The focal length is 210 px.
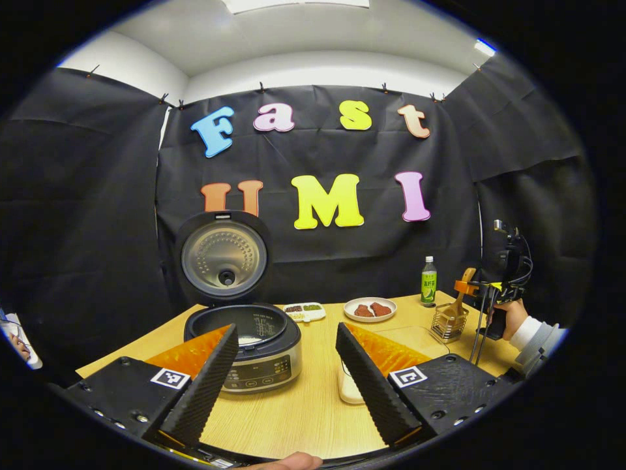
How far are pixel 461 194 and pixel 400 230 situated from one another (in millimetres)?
479

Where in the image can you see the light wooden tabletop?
(307, 405)

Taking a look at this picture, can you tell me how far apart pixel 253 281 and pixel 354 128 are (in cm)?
102.2

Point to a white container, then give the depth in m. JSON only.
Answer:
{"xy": [347, 385], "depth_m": 0.284}

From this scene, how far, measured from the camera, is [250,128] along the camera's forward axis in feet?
3.173

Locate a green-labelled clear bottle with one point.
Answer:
(428, 282)

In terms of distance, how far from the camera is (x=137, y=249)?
733 millimetres

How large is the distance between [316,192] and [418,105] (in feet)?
3.366

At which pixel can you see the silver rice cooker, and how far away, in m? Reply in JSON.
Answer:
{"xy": [255, 352], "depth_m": 0.268}

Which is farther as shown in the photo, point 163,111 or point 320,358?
point 163,111

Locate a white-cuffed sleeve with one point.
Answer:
(538, 341)

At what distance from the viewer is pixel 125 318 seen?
23.30 inches

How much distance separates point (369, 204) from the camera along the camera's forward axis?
1025 mm

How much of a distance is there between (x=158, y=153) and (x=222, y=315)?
3.541 feet

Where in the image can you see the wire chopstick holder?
[449,321]

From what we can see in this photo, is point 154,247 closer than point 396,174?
Yes

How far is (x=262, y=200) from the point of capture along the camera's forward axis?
99.4 cm

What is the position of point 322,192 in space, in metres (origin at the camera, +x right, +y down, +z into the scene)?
(0.050, -0.239, 1.022)

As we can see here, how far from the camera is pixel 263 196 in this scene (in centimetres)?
99.6

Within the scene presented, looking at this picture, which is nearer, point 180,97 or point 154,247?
point 154,247

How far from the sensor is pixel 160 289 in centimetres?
82.9

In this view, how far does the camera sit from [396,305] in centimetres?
69.4

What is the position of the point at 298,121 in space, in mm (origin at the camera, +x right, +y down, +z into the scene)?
(-65, -703, 981)
